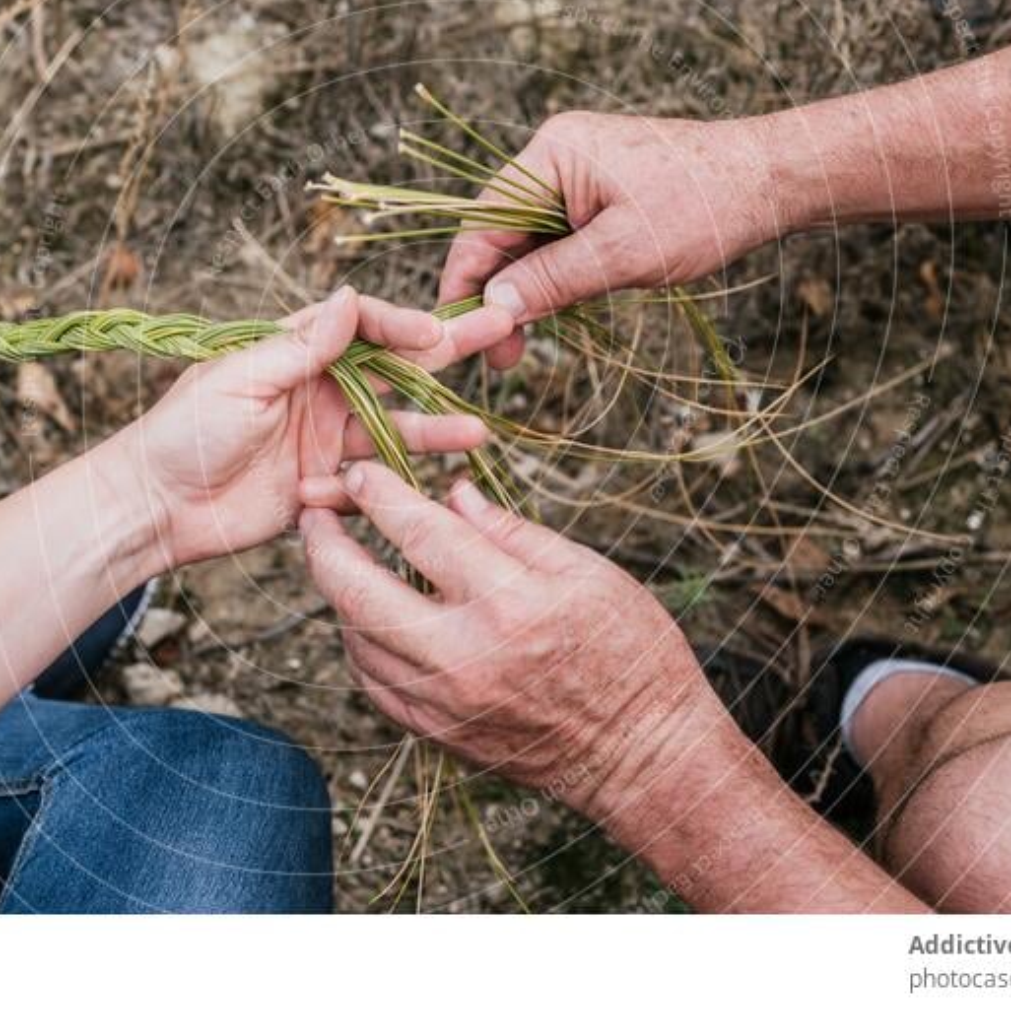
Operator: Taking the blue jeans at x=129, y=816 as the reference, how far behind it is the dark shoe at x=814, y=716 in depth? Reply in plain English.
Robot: Depth difference is 14.3 centimeters.
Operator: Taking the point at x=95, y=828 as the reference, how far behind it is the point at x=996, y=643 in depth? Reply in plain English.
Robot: Depth difference is 15.9 centimeters.
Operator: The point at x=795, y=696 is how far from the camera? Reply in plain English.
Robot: Close to 96.9 centimeters.
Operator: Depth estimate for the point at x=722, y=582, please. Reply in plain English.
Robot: Somewhere near 99.0 centimeters.
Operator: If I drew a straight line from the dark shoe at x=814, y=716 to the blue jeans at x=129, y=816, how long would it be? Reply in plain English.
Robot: I get 37.3 centimeters.
